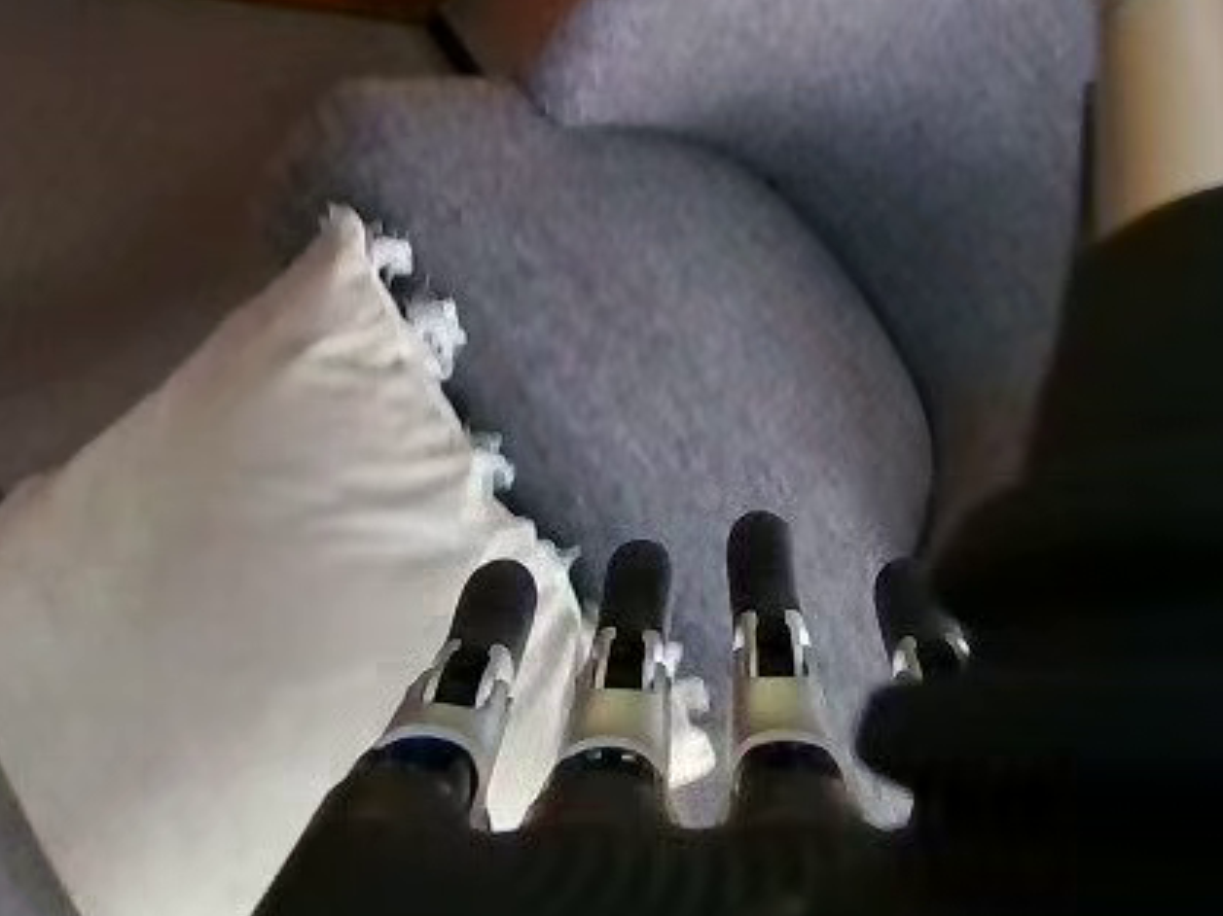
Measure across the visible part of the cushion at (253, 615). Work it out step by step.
Actual size ~ 32.2 cm
Endpoints: (11, 794), (481, 447)
Apparent size = sqrt((481 - 11)**2 + (794 - 447)**2) = 584 px
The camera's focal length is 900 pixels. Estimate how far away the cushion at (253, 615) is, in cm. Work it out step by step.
Depth = focal length * actual size / apparent size = 900 * 32.2 / 584 = 49.6 cm
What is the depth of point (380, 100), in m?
0.576
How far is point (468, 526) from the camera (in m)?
0.504
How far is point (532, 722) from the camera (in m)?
0.473
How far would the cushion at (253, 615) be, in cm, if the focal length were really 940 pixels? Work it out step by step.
Depth = focal length * actual size / apparent size = 940 * 32.2 / 584 = 51.8 cm
